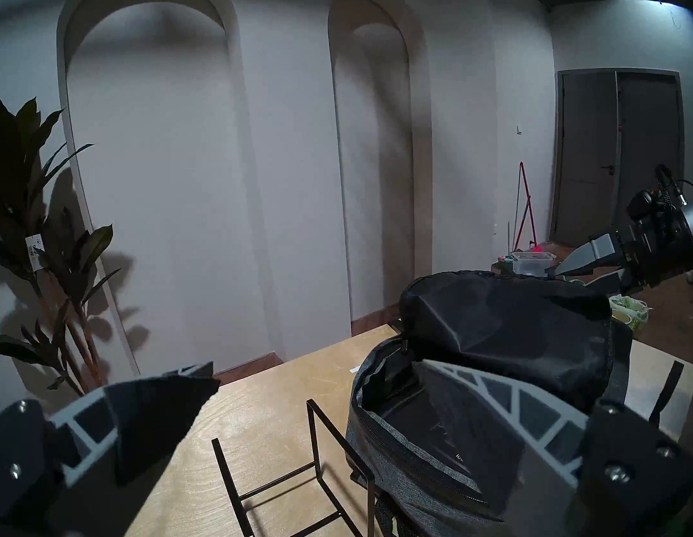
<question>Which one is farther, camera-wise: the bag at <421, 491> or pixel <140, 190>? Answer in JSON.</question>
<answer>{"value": "pixel <140, 190>"}</answer>
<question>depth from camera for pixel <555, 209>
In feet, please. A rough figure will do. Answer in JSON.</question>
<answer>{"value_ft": 12}</answer>
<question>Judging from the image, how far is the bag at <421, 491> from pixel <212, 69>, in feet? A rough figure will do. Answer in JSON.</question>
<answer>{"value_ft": 6}</answer>
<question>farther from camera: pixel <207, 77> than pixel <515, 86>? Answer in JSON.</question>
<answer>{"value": false}</answer>
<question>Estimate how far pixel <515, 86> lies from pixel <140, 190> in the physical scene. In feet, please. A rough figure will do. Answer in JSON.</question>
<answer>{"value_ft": 11}</answer>
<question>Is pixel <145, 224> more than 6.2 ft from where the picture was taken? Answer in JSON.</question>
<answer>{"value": false}</answer>
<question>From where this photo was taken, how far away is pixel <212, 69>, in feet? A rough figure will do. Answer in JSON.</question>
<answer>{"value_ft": 5}</answer>
